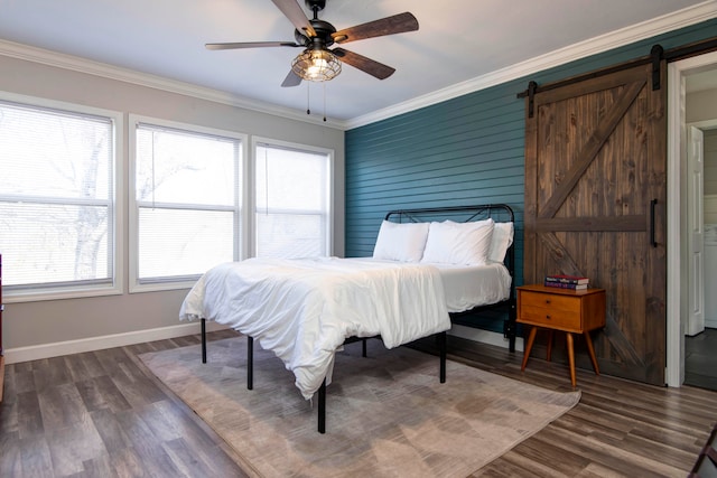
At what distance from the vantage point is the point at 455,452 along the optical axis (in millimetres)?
1993

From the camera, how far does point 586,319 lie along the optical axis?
288cm

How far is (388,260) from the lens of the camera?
13.9 feet

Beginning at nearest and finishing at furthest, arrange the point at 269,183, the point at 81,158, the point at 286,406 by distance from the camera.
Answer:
the point at 286,406
the point at 81,158
the point at 269,183

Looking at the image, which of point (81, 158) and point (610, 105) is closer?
point (610, 105)

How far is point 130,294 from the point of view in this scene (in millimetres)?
4016

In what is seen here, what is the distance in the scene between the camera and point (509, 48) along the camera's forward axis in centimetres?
343

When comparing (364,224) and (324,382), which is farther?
(364,224)

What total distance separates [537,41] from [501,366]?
2784 millimetres

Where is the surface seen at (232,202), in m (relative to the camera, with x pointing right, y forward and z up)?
(-1.54, 4.75, 0.45)

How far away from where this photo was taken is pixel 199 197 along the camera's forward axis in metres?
4.51

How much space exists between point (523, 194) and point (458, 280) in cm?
126

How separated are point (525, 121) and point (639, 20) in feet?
3.54

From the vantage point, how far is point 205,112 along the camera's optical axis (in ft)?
14.7

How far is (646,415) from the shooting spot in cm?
241

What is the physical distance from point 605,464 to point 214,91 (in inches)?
187

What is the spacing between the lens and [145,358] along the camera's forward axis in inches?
138

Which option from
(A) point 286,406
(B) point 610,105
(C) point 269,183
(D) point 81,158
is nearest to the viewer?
(A) point 286,406

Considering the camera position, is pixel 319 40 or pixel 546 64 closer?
pixel 319 40

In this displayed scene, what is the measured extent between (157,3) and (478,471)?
354 centimetres

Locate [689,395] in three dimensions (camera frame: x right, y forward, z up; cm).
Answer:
(230, 271, -109)

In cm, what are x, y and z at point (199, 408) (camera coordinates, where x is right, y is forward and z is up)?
(-102, 250, -109)

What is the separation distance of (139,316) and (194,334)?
0.60 meters
